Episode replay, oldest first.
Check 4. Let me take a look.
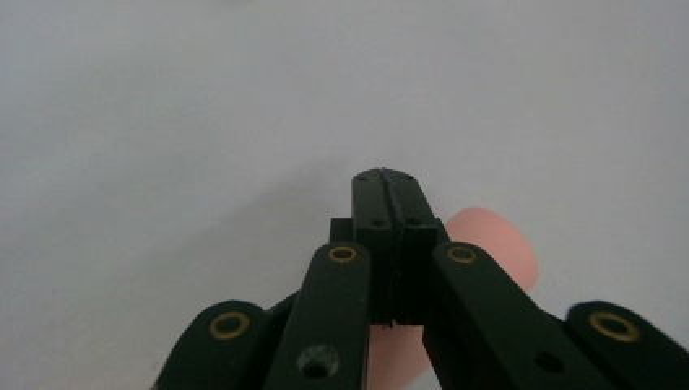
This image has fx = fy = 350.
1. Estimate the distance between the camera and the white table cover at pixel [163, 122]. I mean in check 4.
Roughly 122 mm
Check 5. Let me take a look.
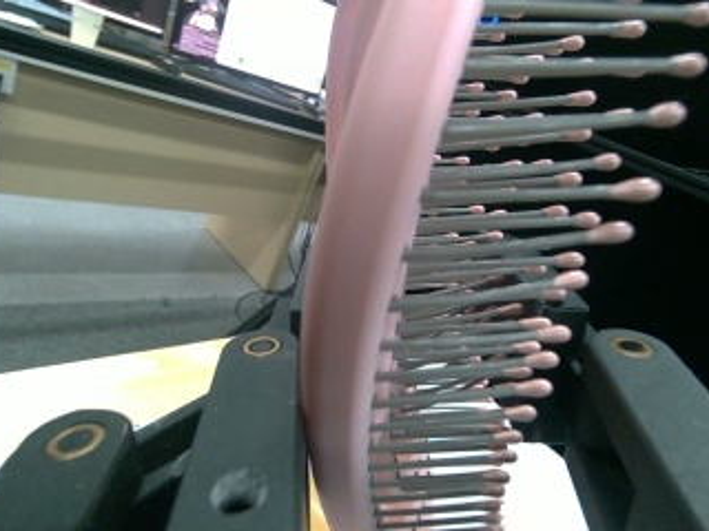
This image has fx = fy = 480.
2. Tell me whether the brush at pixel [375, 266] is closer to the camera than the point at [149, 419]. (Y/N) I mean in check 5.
Y
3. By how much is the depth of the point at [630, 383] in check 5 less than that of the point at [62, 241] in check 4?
41 mm
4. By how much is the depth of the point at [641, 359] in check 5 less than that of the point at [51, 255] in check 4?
34 mm
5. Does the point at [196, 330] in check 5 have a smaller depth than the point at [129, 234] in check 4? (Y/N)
N
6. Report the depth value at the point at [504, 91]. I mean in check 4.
Roughly 157 mm
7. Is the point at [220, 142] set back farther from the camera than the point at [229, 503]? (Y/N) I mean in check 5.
Y
